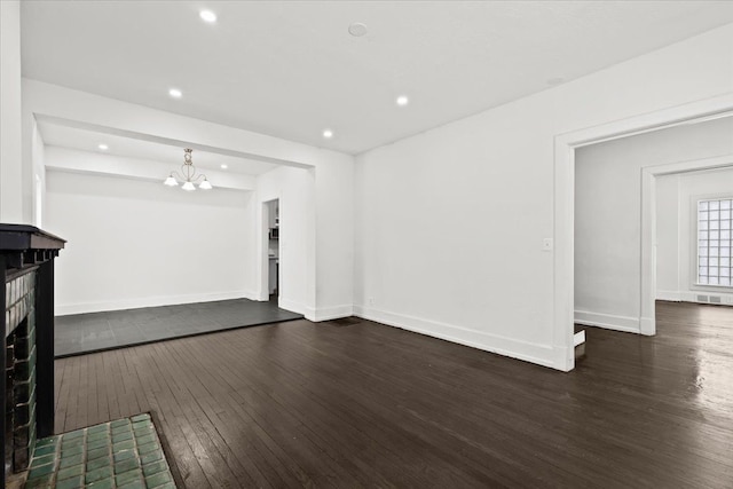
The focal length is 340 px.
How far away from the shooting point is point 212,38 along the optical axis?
2.71 m

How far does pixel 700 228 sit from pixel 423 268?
708 centimetres

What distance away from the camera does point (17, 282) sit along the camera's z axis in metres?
1.65

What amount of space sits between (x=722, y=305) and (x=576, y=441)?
25.1 ft

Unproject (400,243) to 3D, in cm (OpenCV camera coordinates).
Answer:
(52, -2, 521)

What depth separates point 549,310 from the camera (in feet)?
11.6

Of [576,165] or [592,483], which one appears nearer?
[592,483]

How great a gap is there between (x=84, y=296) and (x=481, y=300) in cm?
670

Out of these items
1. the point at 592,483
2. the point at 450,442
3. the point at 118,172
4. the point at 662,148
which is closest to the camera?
the point at 592,483

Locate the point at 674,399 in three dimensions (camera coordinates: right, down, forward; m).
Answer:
(2.47, 1.24, 2.73)

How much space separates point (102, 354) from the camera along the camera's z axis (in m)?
3.91

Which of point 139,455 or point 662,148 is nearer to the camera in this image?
point 139,455

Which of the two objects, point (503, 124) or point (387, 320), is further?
point (387, 320)

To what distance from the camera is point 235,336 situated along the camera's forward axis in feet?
15.4

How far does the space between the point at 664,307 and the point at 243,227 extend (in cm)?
907

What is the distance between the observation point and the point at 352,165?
609cm

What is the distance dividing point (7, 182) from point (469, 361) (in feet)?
13.1

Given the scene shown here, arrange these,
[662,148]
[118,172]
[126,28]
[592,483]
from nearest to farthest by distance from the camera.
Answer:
[592,483] < [126,28] < [662,148] < [118,172]

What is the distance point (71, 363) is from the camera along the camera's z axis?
3.61 metres

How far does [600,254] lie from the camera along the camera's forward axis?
204 inches

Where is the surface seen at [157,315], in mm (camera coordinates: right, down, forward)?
(-3624, 1231, 5895)

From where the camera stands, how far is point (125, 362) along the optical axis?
3.66 m

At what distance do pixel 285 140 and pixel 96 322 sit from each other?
4107 mm
